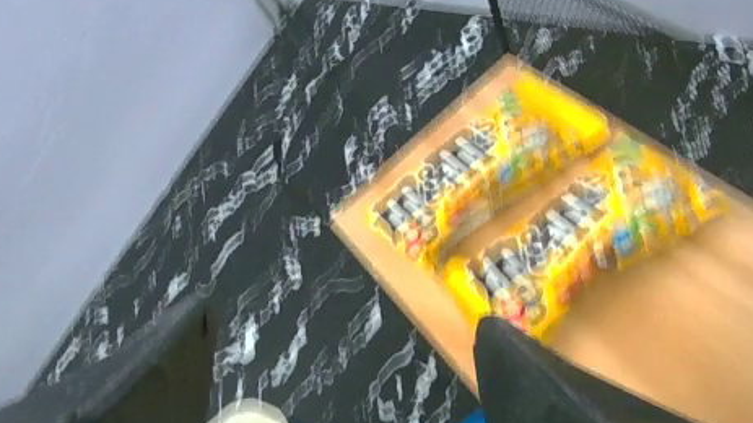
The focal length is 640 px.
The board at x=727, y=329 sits 0.20 metres from the gripper's fingertips.
